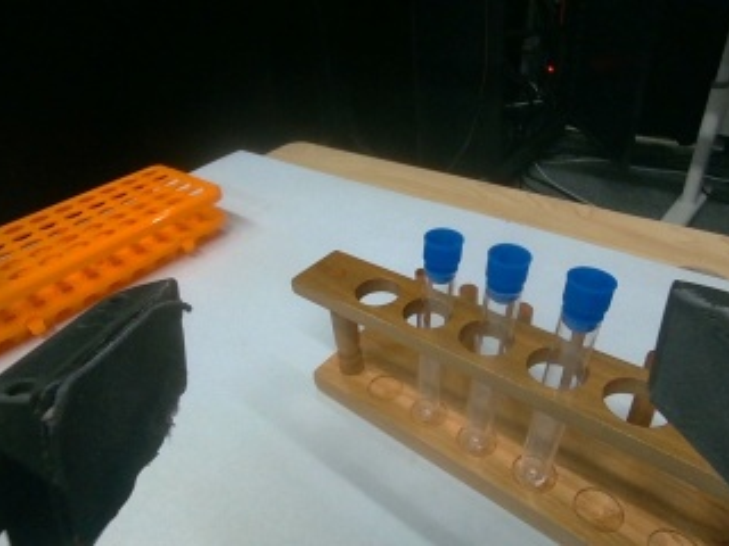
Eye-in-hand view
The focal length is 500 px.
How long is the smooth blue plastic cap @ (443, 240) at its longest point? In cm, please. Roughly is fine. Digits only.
2
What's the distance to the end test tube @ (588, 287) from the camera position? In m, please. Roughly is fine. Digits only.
0.16
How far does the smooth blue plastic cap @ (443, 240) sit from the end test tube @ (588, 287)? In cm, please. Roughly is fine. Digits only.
6
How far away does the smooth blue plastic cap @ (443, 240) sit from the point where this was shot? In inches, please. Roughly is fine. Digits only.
8
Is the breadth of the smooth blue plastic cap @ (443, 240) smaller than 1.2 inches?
Yes
